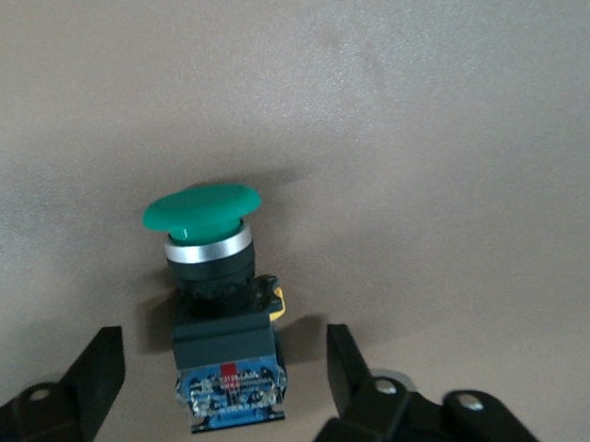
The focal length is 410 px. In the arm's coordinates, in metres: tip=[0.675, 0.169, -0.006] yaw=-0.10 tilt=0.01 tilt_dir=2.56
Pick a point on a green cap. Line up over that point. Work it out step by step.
Green cap: pixel (200, 215)
Going straight down, the gripper lands at: (224, 338)
Error right in the image ≈ -0.004 m
Error up in the image ≈ 0.054 m
Image right, in the arm's axes = (cos(yaw), sin(yaw)) = (cos(-0.10), sin(-0.10)) = (0.995, -0.100)
Image up, in the arm's axes = (-sin(yaw), cos(yaw)) = (0.100, 0.995)
Move = error right · image right + error up · image up = -0.004 · (0.995, -0.100) + 0.054 · (0.100, 0.995) = (0.001, 0.054) m
New position = tip + move = (0.675, 0.169) + (0.001, 0.054) = (0.676, 0.223) m
Length of the move = √(0.001² + 0.054²) = 0.054 m
Lined up to begin with (within 0.02 m)? 0.054 ≥ 0.02, so no
